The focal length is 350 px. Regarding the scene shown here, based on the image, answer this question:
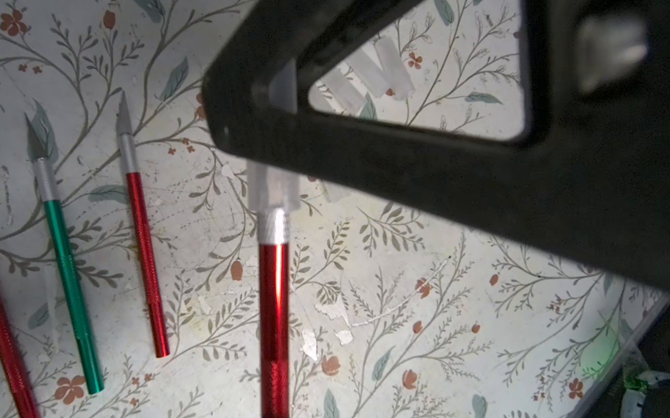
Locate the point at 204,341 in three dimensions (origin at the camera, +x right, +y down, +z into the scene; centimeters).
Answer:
(-7.4, 7.0, 18.0)

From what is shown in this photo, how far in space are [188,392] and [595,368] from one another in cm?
30.7

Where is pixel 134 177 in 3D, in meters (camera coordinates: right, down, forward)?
(-0.107, -0.016, 0.171)

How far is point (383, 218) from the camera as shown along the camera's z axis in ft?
0.792

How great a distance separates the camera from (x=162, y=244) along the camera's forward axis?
17.9 cm

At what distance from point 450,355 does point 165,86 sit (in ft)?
0.799

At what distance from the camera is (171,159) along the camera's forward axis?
18.8 cm

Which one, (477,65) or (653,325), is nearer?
(477,65)

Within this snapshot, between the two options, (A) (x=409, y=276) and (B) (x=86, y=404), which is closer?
(B) (x=86, y=404)

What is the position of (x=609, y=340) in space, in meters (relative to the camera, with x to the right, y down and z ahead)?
(0.212, 0.100, 0.312)

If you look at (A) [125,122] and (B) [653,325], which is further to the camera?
(B) [653,325]

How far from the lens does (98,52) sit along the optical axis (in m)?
0.180

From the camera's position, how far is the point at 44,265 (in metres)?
0.152

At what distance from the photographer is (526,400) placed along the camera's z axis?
10.59 inches

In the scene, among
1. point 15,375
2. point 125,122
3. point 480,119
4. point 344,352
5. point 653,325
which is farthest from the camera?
point 653,325

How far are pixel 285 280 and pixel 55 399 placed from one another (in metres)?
0.158

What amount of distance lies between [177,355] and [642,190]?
0.191 meters

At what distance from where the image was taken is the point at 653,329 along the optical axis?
1.090 ft

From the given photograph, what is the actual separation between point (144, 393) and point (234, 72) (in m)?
0.172

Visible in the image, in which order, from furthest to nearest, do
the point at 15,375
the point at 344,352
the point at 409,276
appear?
the point at 409,276, the point at 344,352, the point at 15,375

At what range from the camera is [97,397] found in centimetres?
15.2

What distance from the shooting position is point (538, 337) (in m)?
0.283

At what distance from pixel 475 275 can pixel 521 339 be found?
5.8 cm
